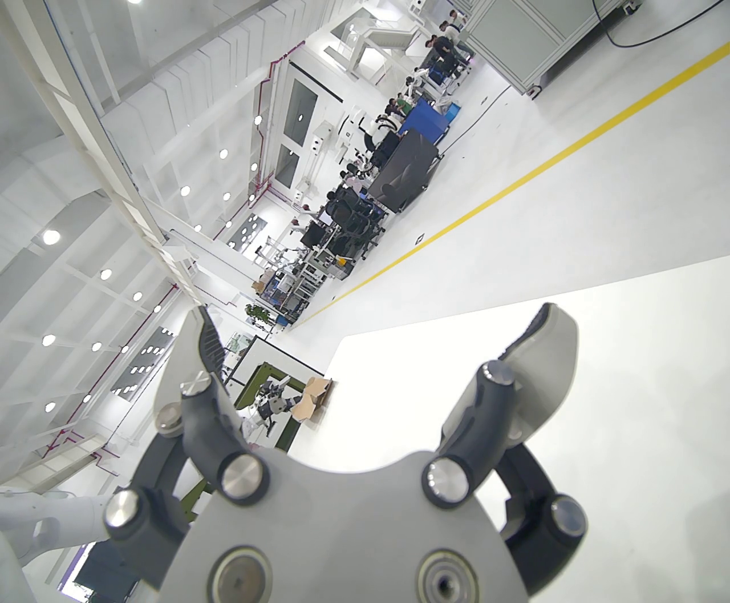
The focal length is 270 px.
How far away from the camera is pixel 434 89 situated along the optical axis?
4.480 meters

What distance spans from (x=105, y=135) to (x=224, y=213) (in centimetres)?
361.3

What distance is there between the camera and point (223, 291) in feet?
21.724

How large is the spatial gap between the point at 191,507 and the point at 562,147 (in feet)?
8.576

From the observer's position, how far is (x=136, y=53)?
3198 millimetres

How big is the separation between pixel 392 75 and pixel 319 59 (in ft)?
6.116

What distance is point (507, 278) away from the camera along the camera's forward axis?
1412 mm

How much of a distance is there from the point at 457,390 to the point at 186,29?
5.715 m

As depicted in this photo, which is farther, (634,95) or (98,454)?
(98,454)

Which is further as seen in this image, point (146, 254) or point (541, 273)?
point (146, 254)

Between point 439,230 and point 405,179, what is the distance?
1.299 m

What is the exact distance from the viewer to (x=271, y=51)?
4610 mm

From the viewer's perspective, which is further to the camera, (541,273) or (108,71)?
(108,71)

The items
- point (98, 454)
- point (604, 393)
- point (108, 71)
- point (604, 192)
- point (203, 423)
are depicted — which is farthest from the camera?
point (98, 454)

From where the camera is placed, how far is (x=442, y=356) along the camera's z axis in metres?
0.467

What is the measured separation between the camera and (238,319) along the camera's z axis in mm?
6586

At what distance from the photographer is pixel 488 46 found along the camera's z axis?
7.025ft

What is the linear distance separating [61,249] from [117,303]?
210.0 cm

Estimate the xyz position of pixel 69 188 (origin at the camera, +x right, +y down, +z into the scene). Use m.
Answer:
(-4.121, -1.414, 3.531)

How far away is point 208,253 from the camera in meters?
5.587

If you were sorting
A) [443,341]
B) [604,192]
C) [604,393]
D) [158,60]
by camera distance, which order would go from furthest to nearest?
[158,60] > [604,192] > [443,341] > [604,393]

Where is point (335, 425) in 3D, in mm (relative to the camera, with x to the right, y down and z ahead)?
(-61, 337, 663)

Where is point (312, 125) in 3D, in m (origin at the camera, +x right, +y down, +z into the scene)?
(-1.127, -3.844, 6.355)
